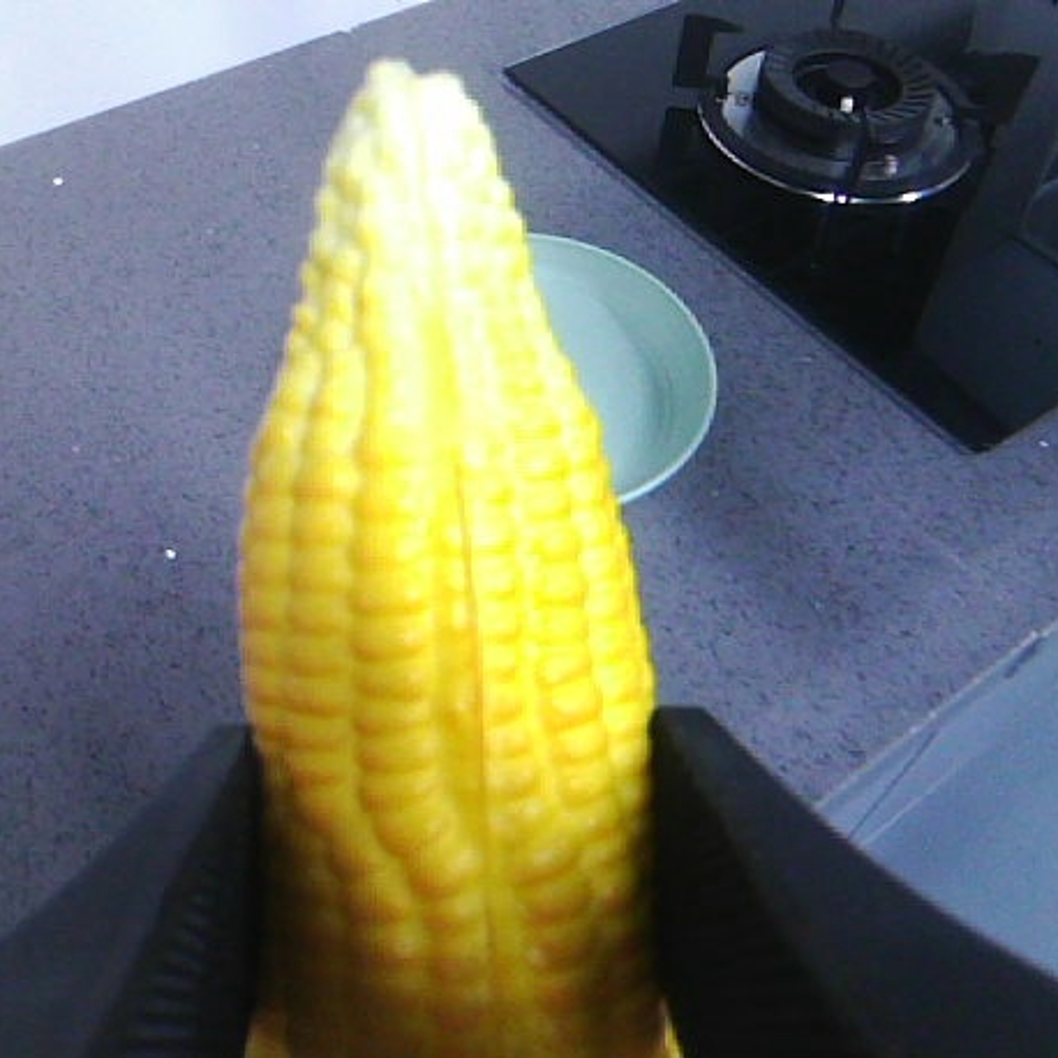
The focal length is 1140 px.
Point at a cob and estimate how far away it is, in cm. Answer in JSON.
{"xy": [444, 532], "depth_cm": 9.9}
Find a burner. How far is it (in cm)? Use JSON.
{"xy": [846, 98], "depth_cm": 72.4}
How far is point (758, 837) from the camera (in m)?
0.089
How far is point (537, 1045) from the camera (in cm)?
9.9
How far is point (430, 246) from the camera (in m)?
0.102
